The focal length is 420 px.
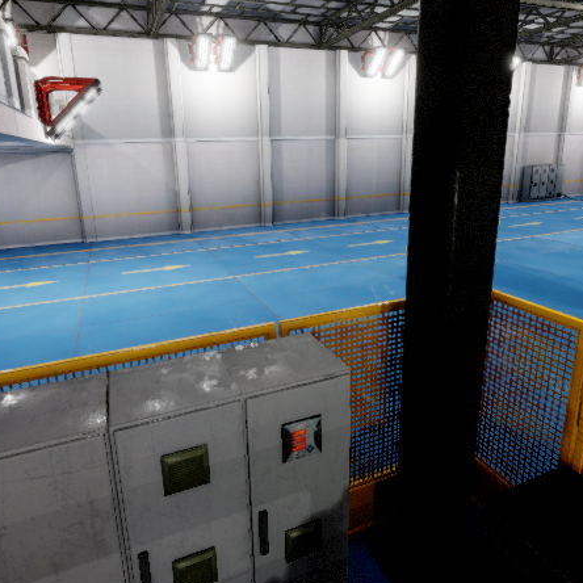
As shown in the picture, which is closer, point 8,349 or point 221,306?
point 8,349

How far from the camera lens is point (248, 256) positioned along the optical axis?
46.9ft

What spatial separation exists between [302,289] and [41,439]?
9041 millimetres

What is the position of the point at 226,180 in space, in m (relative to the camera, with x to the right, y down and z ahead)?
(-2.99, -5.13, 18.71)

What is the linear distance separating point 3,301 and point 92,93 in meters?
5.66

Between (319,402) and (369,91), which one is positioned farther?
(369,91)

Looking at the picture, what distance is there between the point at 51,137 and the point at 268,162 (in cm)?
1155

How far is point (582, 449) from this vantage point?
10.8 ft

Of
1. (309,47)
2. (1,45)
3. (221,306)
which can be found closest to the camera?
(1,45)

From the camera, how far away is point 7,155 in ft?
50.1

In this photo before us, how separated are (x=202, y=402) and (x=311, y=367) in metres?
0.71

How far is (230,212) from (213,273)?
7523mm

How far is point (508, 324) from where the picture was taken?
28.3 feet

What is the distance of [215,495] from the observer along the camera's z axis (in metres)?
2.46

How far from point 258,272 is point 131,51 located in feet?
35.7

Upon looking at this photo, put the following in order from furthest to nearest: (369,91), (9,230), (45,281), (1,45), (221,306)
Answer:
(369,91) → (9,230) → (45,281) → (221,306) → (1,45)

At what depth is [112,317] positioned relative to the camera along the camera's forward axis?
30.6 feet

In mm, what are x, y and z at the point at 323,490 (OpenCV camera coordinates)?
(196, 1232, 2779)

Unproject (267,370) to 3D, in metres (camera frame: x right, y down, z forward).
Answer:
(-0.15, 0.47, 2.61)

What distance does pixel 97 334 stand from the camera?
8.47 meters

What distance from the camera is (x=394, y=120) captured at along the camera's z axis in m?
21.2

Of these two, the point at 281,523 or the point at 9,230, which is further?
the point at 9,230

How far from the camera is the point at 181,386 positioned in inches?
96.6
